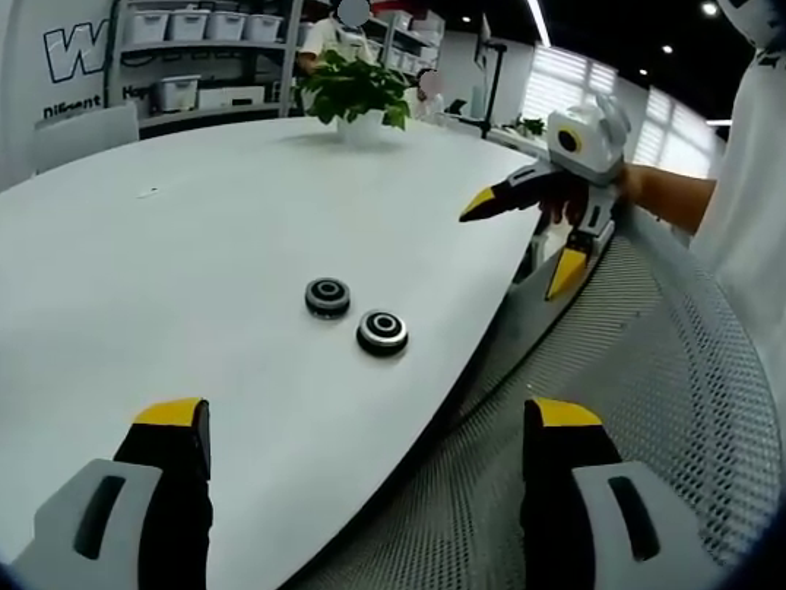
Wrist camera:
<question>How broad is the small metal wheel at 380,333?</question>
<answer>4.3 centimeters</answer>
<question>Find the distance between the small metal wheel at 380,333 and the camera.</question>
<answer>25.6 centimeters.</answer>
